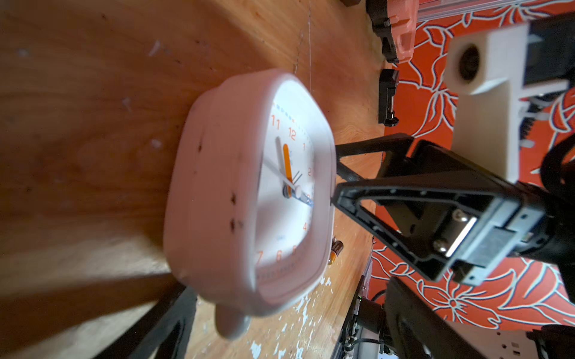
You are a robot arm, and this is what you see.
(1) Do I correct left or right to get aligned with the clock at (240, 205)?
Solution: left
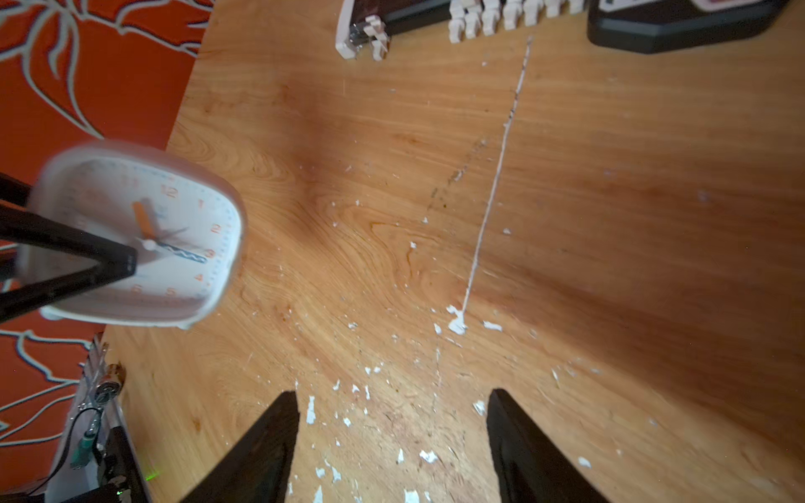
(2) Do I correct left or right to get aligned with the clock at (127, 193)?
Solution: left
